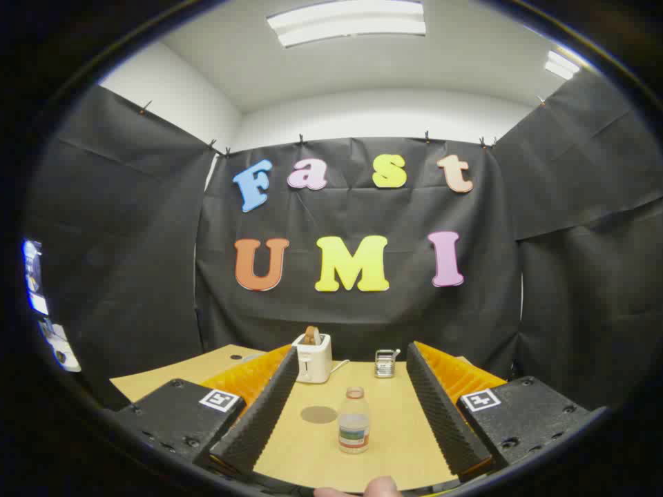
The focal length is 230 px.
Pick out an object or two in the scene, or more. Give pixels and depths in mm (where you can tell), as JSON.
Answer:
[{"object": "bottle", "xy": [354, 420], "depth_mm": 287}, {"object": "flat round grey coaster", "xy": [318, 414], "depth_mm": 436}, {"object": "worktop", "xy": [388, 442]}, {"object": "small metallic cup", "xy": [385, 363], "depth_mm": 691}, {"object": "white toaster", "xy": [312, 359], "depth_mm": 646}]

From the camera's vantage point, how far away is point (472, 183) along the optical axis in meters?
1.096

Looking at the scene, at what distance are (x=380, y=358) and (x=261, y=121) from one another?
298.4 centimetres

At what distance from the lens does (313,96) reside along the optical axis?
7.790ft

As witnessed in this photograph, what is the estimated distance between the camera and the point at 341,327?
3.182 feet

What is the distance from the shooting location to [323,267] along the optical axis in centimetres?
109.3

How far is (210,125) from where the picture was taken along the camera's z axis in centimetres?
212.4

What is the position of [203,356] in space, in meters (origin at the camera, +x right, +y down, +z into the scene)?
(-0.586, 0.533, 0.777)

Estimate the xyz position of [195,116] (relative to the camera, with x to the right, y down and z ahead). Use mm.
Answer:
(-1680, -1820, 1867)

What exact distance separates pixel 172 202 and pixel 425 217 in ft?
4.910

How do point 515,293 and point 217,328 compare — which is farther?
point 217,328

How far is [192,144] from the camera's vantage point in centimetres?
126.8

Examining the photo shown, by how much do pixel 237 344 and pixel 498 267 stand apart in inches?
57.35

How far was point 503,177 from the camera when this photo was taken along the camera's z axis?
104.2 cm

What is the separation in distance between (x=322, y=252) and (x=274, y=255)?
26.1cm

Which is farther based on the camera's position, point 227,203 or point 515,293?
point 227,203

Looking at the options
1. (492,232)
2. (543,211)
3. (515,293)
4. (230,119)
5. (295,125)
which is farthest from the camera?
(230,119)

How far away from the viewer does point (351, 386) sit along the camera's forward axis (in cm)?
60.3
